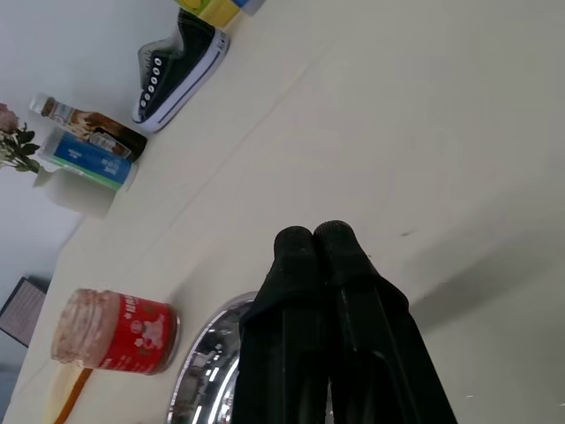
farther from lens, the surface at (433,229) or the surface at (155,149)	The surface at (155,149)
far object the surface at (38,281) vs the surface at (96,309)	The surface at (38,281)
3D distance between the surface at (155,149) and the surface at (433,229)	53.3 centimetres
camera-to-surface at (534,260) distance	12.4 centimetres
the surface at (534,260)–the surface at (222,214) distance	23.9 centimetres
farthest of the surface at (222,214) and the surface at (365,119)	The surface at (222,214)
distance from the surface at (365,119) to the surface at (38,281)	115.9 centimetres
